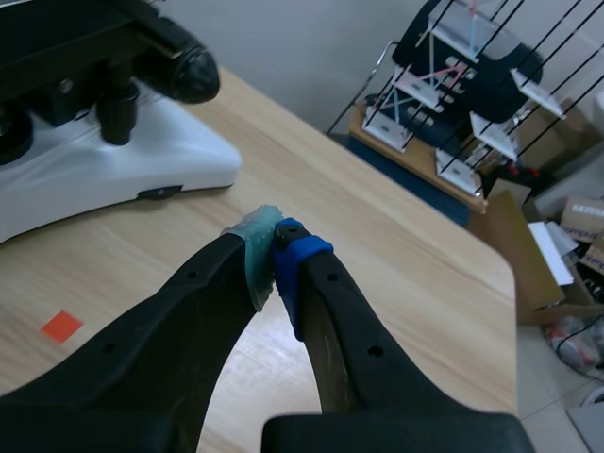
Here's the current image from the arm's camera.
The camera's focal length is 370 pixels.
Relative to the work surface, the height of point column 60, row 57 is 6.9 inches.
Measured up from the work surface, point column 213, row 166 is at 1.5 inches.
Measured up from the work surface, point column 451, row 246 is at 0.0 inches.
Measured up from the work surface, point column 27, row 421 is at 10.1 inches.
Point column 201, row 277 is 9.2 inches above the work surface.
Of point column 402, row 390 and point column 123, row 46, point column 123, row 46 is lower.
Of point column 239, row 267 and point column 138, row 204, point column 239, row 267 is higher.
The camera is 12.4 inches above the work surface.
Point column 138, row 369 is 9.6 inches above the work surface.
